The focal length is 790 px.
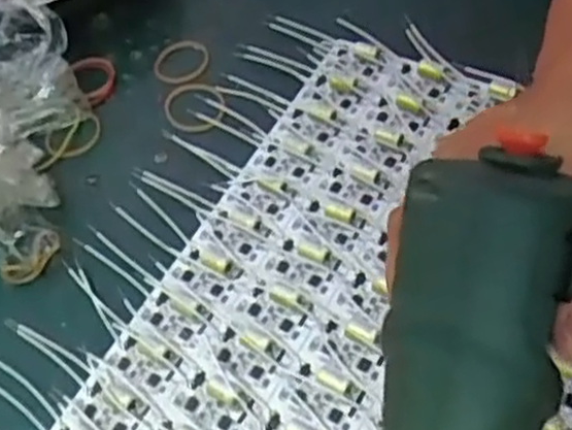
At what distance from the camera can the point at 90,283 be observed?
13.15 inches

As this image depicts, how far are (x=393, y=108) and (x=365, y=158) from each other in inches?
1.16

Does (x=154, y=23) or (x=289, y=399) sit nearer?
(x=289, y=399)

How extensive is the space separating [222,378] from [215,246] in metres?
0.06

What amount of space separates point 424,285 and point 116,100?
0.26m

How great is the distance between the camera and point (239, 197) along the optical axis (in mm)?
352

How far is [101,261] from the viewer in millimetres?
340

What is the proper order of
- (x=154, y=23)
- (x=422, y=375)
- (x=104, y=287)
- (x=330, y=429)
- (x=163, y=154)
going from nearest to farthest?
(x=422, y=375) < (x=330, y=429) < (x=104, y=287) < (x=163, y=154) < (x=154, y=23)

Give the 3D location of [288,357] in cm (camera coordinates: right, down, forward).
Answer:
(0.1, 5.5, 30.9)

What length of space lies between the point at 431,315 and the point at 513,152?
0.157 ft

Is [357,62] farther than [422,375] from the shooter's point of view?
Yes

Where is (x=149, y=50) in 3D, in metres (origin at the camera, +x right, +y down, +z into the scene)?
(-0.072, -0.087, 0.409)

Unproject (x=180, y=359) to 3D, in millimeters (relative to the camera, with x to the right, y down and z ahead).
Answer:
(-42, 57, 314)

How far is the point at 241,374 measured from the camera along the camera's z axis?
309 millimetres

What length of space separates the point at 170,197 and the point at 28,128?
0.292ft

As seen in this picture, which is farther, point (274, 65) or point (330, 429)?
point (274, 65)

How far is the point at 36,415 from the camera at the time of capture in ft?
1.02

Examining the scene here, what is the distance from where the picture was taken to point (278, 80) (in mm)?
382

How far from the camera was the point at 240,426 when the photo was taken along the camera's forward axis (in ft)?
0.97

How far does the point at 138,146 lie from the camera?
1.244ft

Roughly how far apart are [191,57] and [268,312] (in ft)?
0.49

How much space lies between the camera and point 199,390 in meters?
0.31

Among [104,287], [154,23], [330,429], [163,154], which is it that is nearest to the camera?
[330,429]
